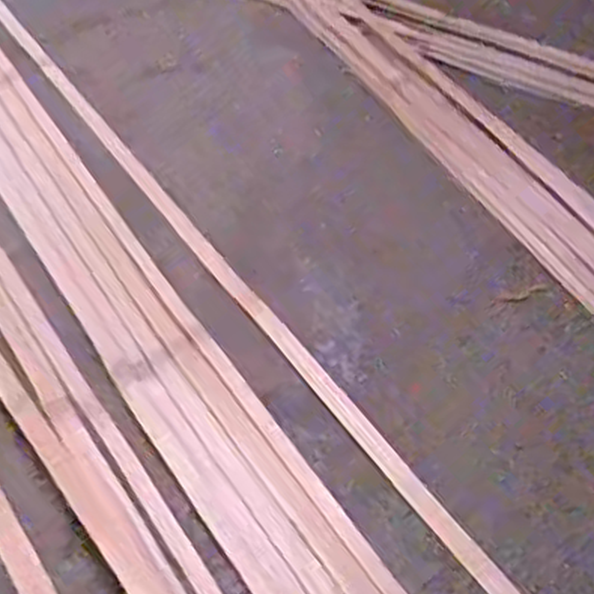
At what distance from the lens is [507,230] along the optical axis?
882mm

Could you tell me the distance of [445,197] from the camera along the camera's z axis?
2.969 feet

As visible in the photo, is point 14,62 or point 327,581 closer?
point 327,581

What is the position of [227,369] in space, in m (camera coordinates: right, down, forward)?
(-0.066, 0.070, 0.820)

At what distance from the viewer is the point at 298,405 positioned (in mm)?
789

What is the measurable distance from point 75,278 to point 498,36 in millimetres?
598

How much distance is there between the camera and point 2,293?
2.846 feet

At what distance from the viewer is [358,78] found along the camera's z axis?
1053mm

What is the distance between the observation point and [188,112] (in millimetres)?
1062

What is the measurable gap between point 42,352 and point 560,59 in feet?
2.27

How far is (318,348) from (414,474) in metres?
0.16

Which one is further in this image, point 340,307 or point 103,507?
point 340,307

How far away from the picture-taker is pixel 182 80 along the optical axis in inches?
43.03

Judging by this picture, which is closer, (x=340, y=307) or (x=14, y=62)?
(x=340, y=307)

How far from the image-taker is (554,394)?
0.78m

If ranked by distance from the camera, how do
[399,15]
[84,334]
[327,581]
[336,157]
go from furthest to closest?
[399,15] → [336,157] → [84,334] → [327,581]

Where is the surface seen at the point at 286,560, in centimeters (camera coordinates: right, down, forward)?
(-0.8, 21.8, 69.5)

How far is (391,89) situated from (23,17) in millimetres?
518

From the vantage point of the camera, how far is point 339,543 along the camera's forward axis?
2.308ft

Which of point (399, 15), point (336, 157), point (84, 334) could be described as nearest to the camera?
point (84, 334)

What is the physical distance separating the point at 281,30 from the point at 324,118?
7.07 inches

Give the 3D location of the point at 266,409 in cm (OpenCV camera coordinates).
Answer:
(-2.7, 10.5, 78.9)

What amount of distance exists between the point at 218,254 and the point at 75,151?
0.23 metres
